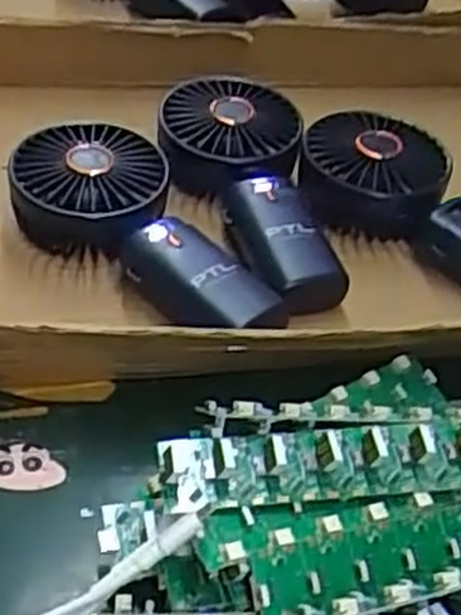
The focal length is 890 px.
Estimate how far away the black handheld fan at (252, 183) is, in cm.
52.7
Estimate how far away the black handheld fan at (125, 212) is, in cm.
49.3
